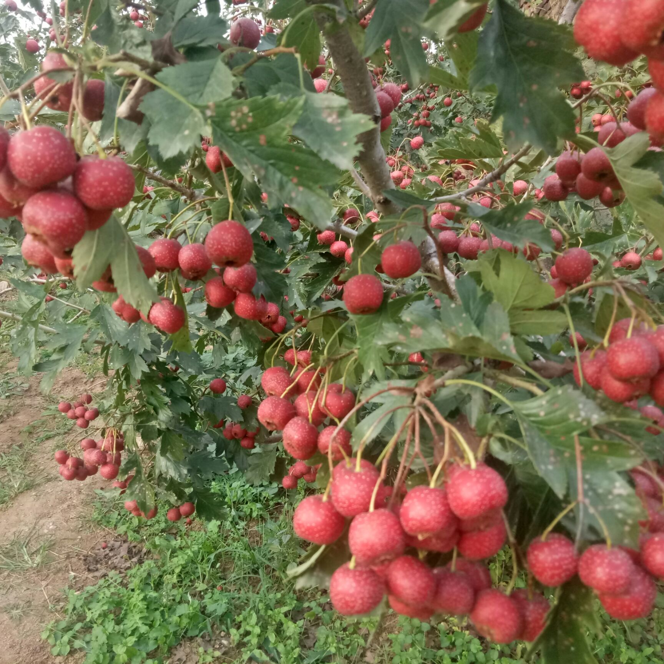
(1) Between the red fruit stem located at x=387, y=458 and the cluster of hawthorn berries located at x=421, y=534, which object is physically bigger?
Solution: I think the cluster of hawthorn berries.
(2) What is the distance between the camera and the green leaf located at x=275, y=154?
Solution: About 256 millimetres from the camera.
(3) how wide would u say the ripe red fruit located at x=40, y=156 is
Solution: Looks like 23 millimetres.
(4) the depth at the red fruit stem located at x=387, y=458?
Solution: It's 247 millimetres away.
(5) Checking: how far is the ripe red fruit located at x=40, y=156 from my camera right now?
Solution: 226 millimetres or so.
